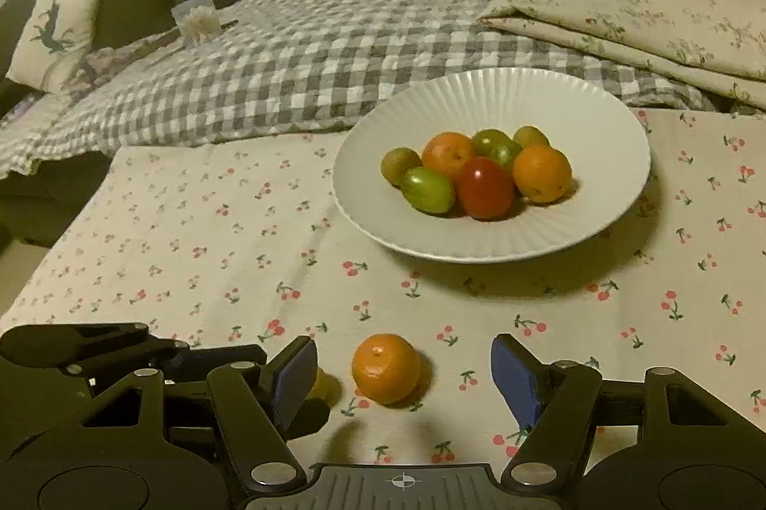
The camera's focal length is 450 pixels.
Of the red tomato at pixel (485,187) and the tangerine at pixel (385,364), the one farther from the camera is the red tomato.
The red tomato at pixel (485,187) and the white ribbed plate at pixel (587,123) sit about 0.107m from each other.
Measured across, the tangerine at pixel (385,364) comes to 0.033m.
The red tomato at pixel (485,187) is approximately 0.035m in width.
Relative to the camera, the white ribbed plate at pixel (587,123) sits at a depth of 0.297m.
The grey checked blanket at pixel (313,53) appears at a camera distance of 0.425m.
